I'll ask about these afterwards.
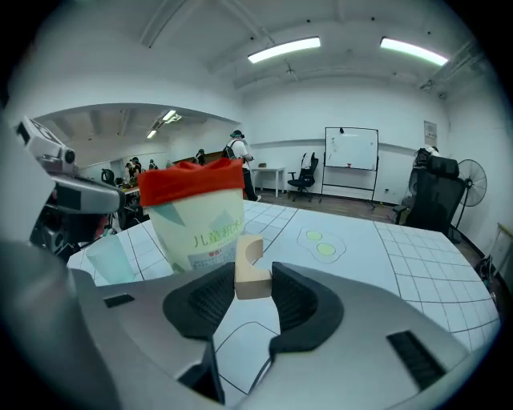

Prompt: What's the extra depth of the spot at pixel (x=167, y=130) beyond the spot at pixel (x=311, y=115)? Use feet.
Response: ~8.3 ft.

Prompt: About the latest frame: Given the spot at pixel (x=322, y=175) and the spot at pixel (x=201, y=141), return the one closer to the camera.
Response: The spot at pixel (x=322, y=175).

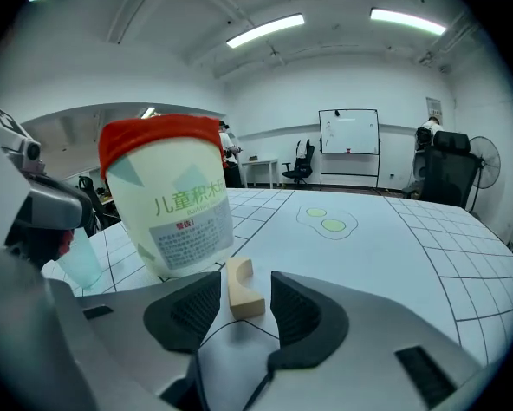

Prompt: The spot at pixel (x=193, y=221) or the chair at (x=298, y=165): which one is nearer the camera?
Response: The spot at pixel (x=193, y=221).

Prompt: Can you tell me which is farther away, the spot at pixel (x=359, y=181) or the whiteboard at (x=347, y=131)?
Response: The spot at pixel (x=359, y=181).

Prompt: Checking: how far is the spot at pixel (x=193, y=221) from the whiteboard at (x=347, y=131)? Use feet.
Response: ~10.1 ft.

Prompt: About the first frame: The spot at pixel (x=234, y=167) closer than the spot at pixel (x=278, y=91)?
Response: Yes.

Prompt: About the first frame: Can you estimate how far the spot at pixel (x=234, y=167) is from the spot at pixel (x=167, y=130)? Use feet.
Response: ~24.7 ft.

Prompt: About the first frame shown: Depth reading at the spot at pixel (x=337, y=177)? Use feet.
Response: ~8.2 ft.

